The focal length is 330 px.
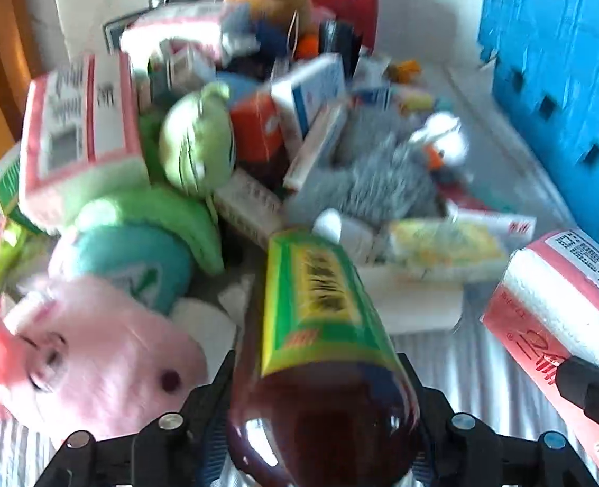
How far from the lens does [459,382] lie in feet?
0.563

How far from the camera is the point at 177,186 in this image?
20.3 cm

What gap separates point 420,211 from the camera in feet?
0.720

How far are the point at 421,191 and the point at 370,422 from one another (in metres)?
0.198

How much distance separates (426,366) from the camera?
18.2 centimetres

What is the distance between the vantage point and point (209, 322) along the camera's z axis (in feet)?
0.651

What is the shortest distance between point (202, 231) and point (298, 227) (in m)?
0.065

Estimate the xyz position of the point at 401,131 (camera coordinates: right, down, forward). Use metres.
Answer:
(0.079, -0.091, 0.241)

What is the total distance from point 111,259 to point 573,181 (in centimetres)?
41.7

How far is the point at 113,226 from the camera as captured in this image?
0.174 metres

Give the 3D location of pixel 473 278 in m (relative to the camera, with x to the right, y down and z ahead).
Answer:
(0.107, 0.020, 0.180)

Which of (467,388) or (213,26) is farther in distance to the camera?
(213,26)

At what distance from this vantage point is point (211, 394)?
0.084 metres

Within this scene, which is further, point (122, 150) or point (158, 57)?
point (158, 57)

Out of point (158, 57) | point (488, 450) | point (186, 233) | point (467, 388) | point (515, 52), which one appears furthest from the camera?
point (515, 52)

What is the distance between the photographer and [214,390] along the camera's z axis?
8.6 centimetres

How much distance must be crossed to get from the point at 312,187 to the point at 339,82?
10.6 cm
